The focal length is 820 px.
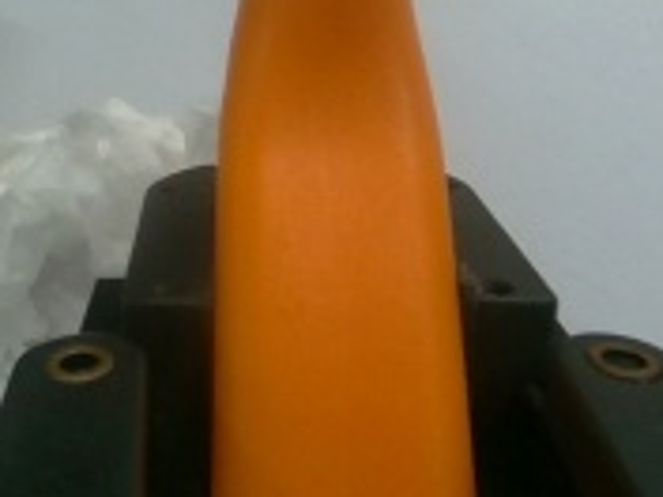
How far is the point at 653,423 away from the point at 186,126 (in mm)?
158

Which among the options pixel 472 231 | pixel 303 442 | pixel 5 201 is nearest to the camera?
pixel 303 442

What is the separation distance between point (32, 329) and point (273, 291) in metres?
0.158

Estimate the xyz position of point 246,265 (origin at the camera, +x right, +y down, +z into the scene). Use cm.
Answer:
(-0.8, 0.2, 7.7)

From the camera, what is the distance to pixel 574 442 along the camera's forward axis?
71mm

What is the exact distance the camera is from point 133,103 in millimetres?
294

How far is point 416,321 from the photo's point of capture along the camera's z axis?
0.246 ft

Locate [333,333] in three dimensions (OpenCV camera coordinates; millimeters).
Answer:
(0, 7, 74)

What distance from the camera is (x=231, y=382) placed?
7.3cm

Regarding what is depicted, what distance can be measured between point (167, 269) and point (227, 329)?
1.1 centimetres

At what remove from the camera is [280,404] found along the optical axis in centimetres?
7.1

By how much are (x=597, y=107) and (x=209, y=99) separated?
0.448ft

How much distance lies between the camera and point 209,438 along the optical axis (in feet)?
0.260

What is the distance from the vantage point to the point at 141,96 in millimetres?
296

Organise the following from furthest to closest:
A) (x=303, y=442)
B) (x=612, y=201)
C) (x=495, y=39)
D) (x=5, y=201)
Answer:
(x=495, y=39)
(x=612, y=201)
(x=5, y=201)
(x=303, y=442)

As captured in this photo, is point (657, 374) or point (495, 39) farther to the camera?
point (495, 39)

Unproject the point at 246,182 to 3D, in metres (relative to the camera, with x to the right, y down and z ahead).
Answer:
(-0.009, -0.007, 0.081)

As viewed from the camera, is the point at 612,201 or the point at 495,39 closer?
the point at 612,201

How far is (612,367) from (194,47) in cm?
26.8

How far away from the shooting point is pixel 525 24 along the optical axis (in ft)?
1.068

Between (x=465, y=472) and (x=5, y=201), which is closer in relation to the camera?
(x=465, y=472)

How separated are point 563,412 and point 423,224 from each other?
0.021 metres

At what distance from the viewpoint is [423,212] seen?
8.1cm
